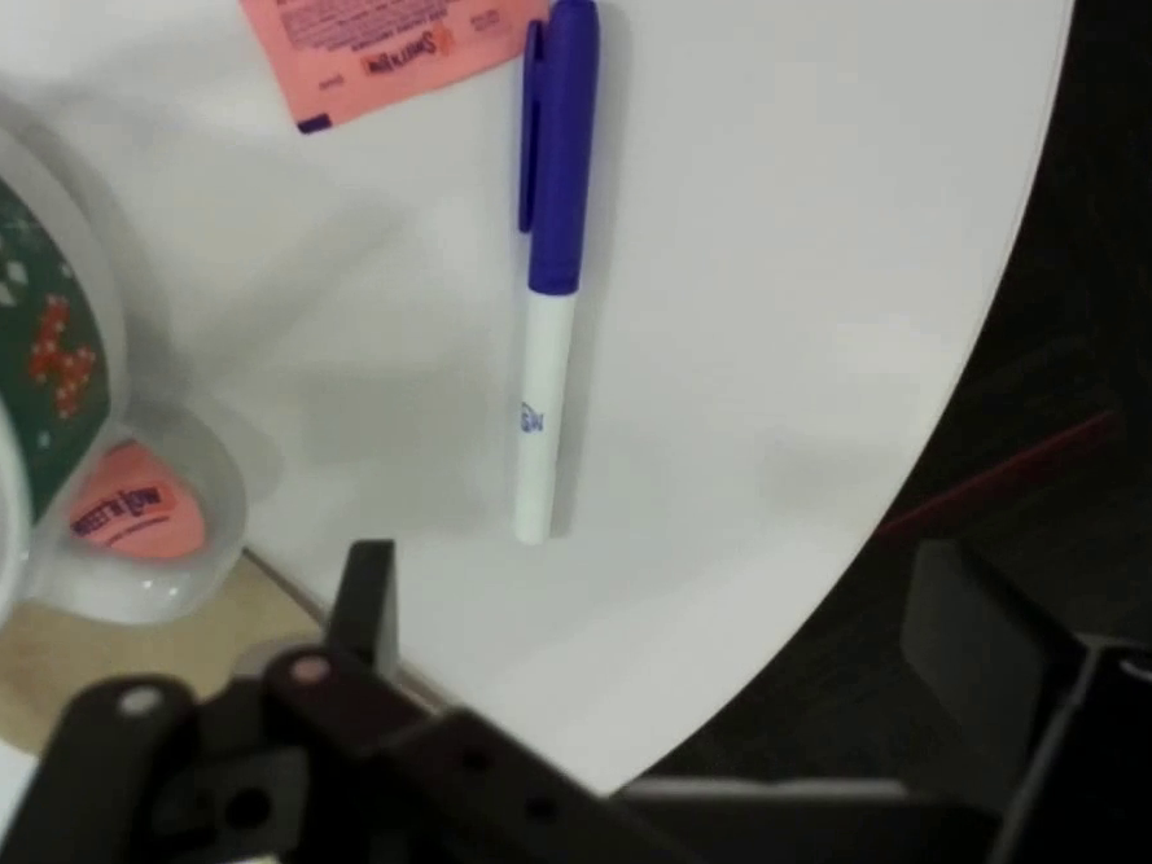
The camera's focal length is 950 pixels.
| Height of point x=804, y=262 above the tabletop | 0.0 cm |
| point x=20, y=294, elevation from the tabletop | 6.7 cm |
